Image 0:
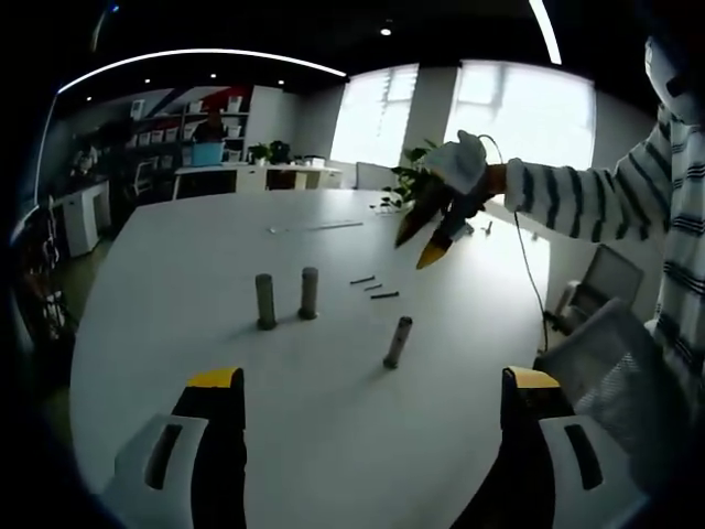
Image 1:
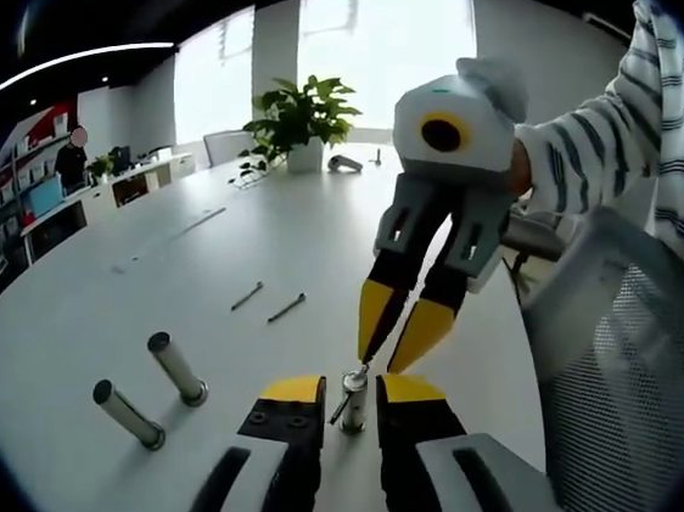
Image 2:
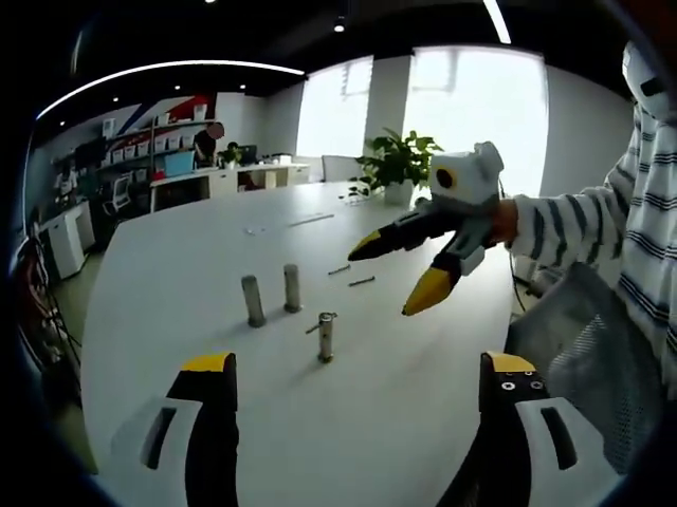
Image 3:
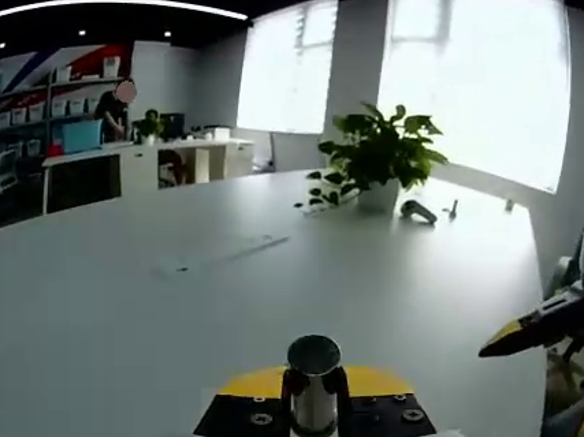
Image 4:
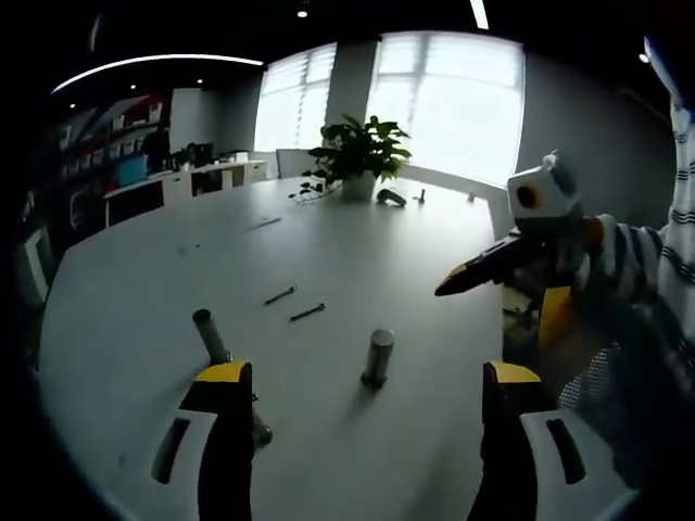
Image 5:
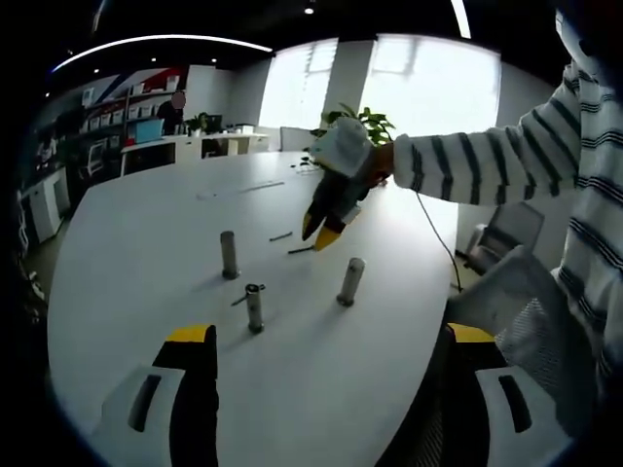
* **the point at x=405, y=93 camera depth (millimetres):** 1983
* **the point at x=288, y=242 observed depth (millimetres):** 367
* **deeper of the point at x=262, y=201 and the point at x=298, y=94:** point at x=298, y=94
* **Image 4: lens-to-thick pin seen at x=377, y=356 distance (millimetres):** 182
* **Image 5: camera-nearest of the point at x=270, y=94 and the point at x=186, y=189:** point at x=186, y=189
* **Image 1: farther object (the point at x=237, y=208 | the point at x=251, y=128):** point at x=251, y=128
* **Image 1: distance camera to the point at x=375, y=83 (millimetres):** 2039
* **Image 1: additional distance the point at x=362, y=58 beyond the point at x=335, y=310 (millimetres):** 1690
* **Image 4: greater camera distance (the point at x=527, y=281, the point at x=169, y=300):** point at x=527, y=281
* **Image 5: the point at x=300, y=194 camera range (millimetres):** 608
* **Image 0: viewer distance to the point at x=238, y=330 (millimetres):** 238
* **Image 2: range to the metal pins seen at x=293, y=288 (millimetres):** 280
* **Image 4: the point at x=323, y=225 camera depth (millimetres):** 592
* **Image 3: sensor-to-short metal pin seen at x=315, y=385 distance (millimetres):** 95
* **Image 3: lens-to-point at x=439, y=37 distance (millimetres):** 1993
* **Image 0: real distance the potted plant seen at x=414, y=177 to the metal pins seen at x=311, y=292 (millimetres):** 806
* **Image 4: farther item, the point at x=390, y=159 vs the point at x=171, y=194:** point at x=171, y=194
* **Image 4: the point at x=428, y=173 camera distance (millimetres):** 2290
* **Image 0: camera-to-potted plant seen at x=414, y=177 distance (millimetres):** 915
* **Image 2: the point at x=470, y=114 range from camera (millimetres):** 1894
